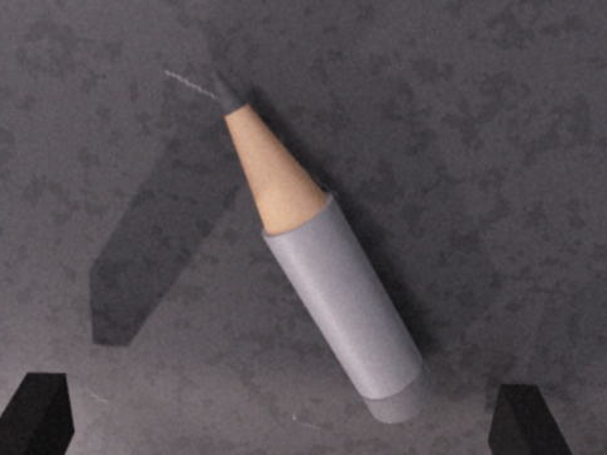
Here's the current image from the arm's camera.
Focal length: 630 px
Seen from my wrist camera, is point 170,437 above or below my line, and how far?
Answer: down by 1.9 cm
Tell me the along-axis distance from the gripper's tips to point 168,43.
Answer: 1.4 cm
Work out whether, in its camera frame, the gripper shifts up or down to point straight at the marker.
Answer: up
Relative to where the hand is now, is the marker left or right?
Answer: right
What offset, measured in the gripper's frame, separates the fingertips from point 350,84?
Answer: right by 1.5 cm, then up by 7.6 cm, then forward by 1.2 cm
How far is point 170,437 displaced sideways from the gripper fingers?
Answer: left by 3.1 cm
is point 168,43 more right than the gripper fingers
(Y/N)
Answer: N
